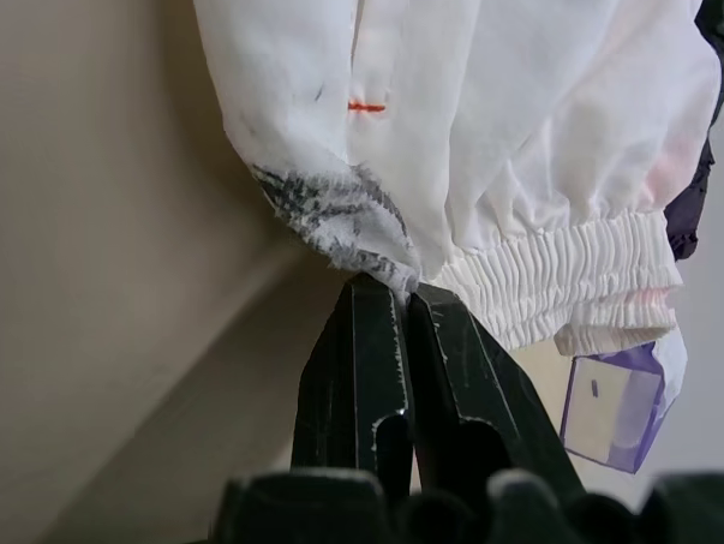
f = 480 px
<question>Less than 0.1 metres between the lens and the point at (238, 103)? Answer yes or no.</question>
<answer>yes</answer>
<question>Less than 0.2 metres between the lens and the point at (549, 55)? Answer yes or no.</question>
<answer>yes</answer>
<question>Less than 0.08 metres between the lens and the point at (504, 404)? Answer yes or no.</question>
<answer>yes</answer>
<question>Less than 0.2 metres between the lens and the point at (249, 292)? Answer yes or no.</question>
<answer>yes</answer>
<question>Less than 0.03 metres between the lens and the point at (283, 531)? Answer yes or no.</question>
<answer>no</answer>
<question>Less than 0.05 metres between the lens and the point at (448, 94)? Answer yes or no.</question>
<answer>no</answer>
